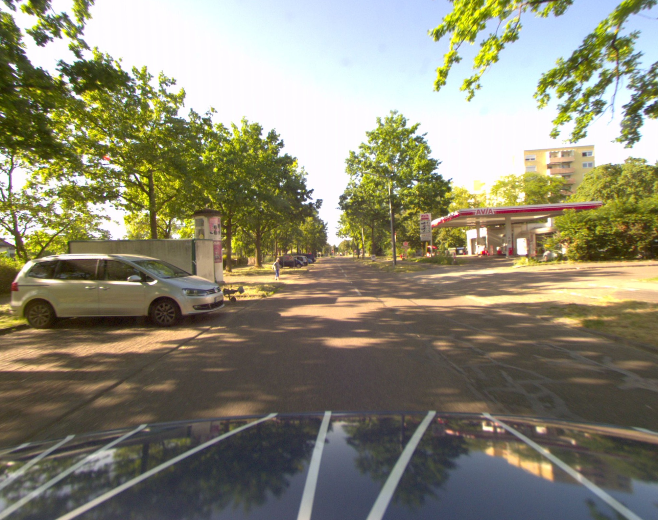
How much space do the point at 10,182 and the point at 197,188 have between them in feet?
34.6

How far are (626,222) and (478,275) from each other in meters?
10.2

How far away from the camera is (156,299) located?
22.8 feet

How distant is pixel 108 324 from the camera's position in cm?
715

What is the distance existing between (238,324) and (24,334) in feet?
16.0

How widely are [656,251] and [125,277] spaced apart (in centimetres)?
2869

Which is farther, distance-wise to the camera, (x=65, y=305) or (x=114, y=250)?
(x=114, y=250)

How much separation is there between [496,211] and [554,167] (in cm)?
6269

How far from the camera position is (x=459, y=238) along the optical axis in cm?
6253

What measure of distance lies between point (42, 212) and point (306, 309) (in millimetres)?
19704

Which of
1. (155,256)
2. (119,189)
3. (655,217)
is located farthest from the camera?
(655,217)

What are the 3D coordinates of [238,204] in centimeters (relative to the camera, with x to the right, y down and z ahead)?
(-694, -425, 2336)

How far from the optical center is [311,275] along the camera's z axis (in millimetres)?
25604

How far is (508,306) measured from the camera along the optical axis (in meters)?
9.05

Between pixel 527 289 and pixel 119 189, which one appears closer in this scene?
pixel 527 289

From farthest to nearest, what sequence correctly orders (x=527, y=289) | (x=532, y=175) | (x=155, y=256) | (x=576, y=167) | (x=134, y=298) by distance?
(x=576, y=167) > (x=532, y=175) > (x=527, y=289) > (x=155, y=256) > (x=134, y=298)

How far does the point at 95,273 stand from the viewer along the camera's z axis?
7.13m

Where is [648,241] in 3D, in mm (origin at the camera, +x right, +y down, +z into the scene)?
(19461, -1095, 18817)

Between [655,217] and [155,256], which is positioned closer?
[155,256]

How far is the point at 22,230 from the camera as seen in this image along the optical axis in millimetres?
16230

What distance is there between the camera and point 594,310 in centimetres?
781

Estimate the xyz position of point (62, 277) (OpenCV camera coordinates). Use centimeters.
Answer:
(-619, 41, 712)

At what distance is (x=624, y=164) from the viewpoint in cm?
5156
